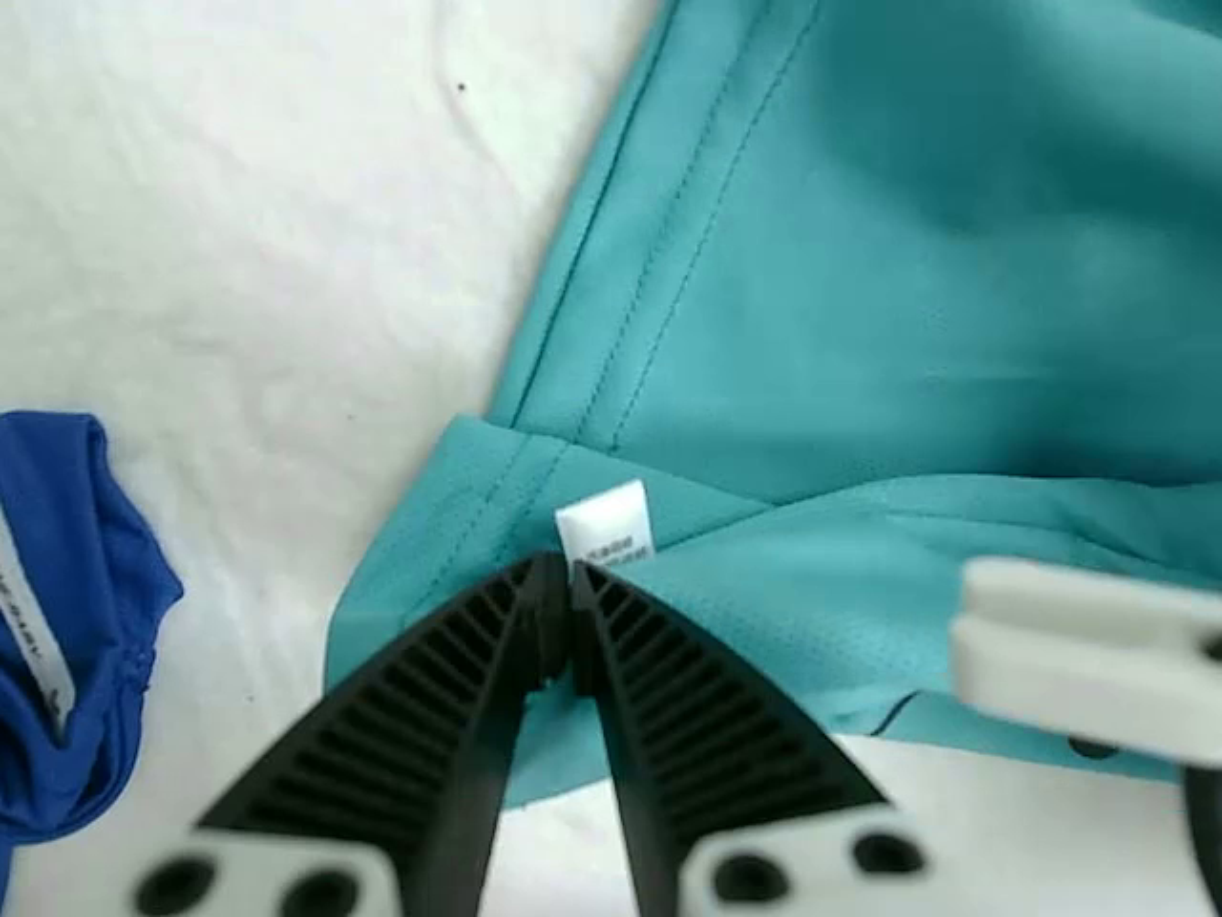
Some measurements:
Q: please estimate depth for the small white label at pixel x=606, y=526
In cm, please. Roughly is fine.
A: 16
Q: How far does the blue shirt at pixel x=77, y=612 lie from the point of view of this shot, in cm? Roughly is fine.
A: 17
